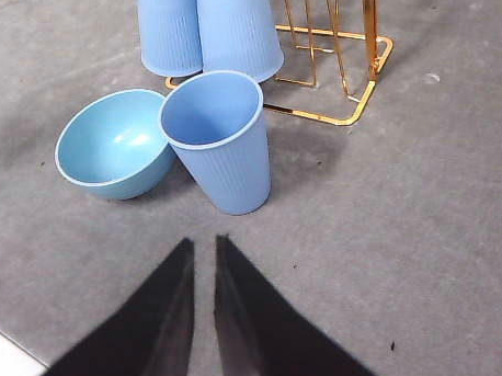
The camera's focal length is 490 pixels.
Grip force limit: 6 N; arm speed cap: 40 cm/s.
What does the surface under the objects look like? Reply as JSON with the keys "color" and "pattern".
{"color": "grey", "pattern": "mottled"}

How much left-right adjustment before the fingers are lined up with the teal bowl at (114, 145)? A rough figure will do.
left 9 cm

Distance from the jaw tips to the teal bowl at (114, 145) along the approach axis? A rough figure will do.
37 cm

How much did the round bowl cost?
Can't tell from the photo.

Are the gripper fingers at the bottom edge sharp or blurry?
Blurry.

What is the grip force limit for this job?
6 N.

